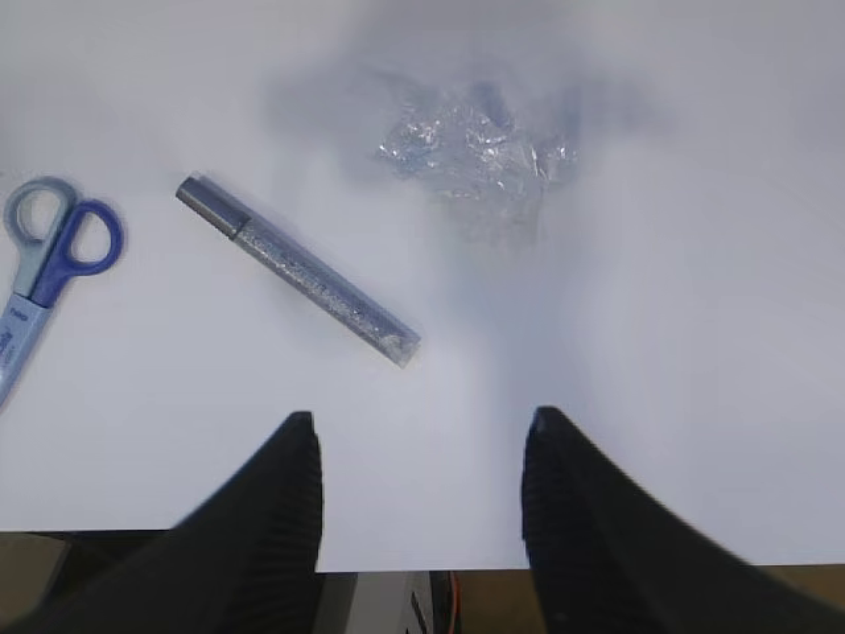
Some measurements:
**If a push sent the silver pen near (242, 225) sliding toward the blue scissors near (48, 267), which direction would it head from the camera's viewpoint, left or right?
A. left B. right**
A. left

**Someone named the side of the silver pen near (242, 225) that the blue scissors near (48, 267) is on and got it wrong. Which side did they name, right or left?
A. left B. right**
B. right

